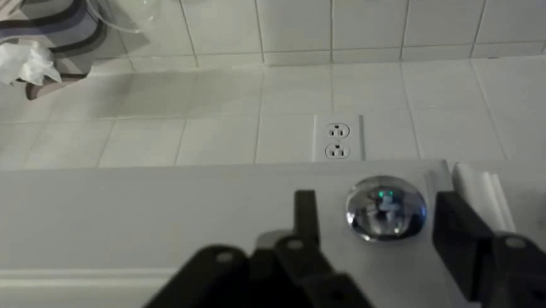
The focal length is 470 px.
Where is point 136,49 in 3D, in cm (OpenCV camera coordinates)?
(-22.3, -17.2, 78.2)

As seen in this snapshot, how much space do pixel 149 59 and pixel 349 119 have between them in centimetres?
35.6

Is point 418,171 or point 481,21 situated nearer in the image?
point 418,171

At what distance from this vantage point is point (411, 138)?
2.127ft

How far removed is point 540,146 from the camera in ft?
2.018

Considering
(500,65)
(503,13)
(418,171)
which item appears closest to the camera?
(418,171)

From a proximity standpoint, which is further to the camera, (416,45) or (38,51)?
(416,45)

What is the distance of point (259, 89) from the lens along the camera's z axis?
2.473 feet

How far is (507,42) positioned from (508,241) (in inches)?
27.77

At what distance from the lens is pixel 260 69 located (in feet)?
2.578

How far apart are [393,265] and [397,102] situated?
0.555m

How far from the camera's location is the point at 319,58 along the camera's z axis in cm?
76.9

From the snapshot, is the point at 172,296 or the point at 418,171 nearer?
the point at 172,296

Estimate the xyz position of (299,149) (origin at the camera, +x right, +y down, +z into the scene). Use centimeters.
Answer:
(3.8, -0.6, 65.5)

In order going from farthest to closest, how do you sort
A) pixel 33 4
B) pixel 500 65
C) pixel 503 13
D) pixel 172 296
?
pixel 500 65 > pixel 503 13 > pixel 33 4 > pixel 172 296

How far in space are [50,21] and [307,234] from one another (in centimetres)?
60.9

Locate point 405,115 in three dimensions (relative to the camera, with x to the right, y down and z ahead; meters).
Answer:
(0.196, -0.056, 0.679)

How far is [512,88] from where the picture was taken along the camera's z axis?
0.696 metres

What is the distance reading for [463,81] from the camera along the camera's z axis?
717mm

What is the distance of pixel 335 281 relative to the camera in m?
0.100

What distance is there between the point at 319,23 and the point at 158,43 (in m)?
0.262

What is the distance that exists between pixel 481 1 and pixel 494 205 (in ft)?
1.906

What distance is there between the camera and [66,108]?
0.768m
